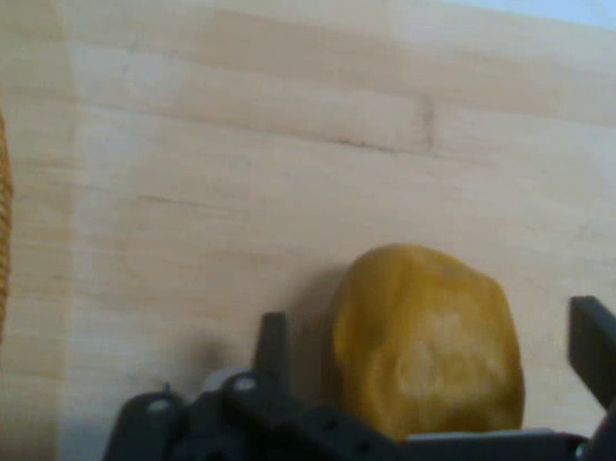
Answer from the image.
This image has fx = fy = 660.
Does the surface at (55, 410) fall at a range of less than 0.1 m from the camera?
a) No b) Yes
a)
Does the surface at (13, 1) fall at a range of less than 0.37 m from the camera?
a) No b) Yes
b)
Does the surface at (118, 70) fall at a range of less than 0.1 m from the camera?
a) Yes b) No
b)
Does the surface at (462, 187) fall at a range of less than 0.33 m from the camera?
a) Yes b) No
a)
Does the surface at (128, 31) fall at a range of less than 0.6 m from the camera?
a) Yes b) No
a)
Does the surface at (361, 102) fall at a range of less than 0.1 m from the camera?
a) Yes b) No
b)
